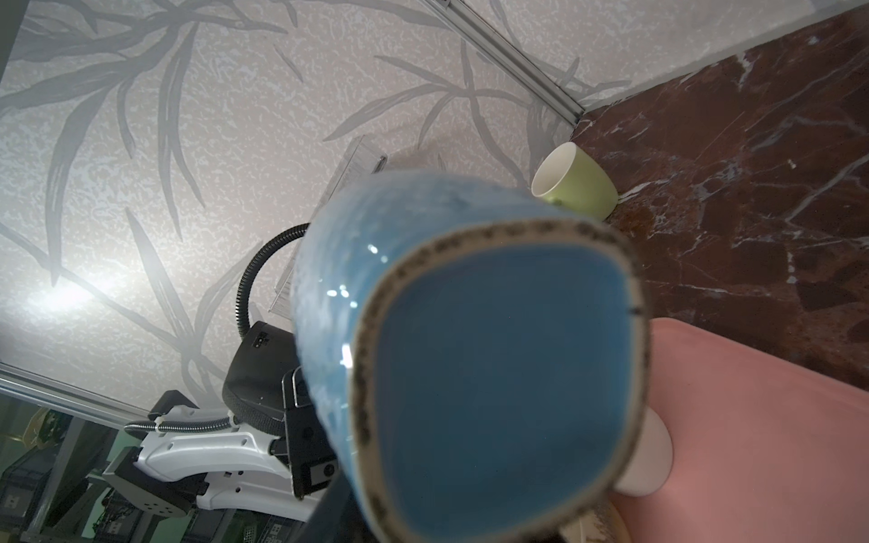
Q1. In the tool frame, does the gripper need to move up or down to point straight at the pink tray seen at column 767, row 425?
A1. down

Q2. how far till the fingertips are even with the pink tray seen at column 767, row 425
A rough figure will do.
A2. 9 cm

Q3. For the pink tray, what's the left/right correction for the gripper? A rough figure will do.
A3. 25 cm right

